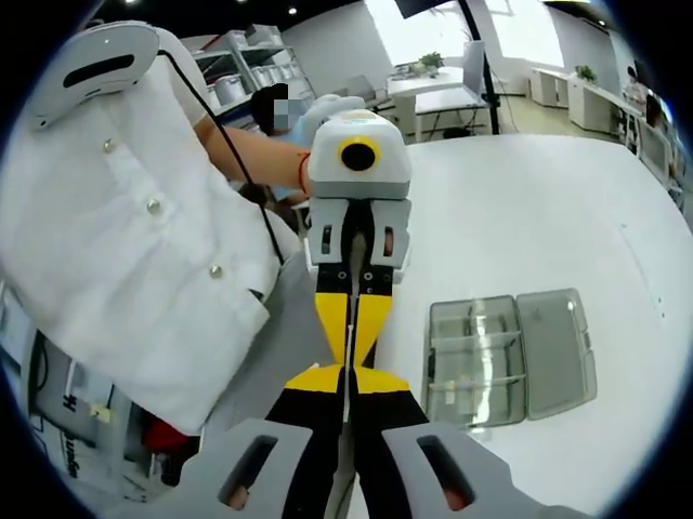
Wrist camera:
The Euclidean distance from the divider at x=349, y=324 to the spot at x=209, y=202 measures 0.175 m.
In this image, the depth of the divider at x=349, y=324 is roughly 0.135 m.
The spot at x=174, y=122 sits 0.156 m from the camera.
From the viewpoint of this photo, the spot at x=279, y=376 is 0.236 m away.
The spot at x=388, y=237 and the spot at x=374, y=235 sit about 0.010 m from each other.
